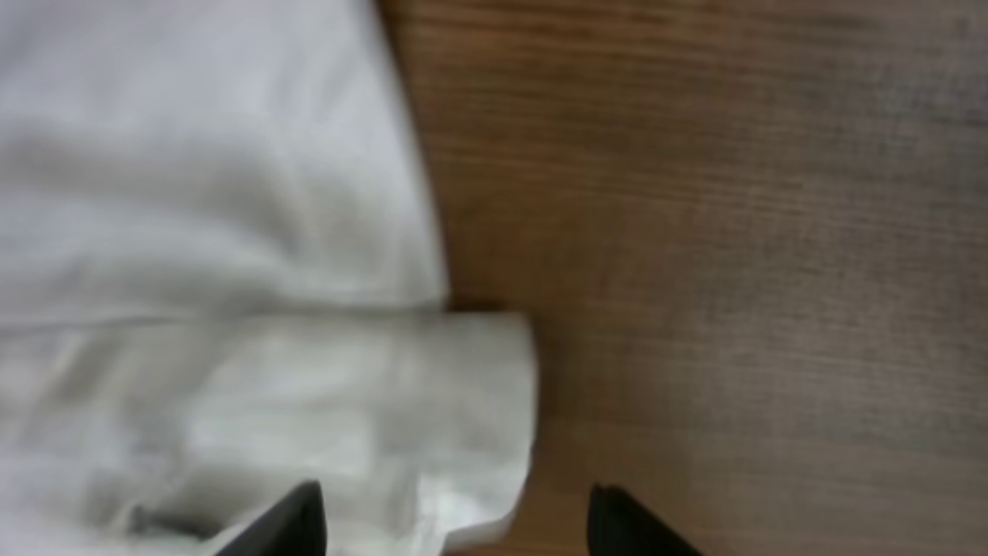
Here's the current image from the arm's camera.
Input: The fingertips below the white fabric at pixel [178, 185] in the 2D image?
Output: Yes.
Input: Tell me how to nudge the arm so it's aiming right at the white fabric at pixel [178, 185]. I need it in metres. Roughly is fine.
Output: 0.06 metres left, then 0.05 metres up.
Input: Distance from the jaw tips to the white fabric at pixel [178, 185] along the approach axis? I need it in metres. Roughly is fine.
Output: 0.04 metres.
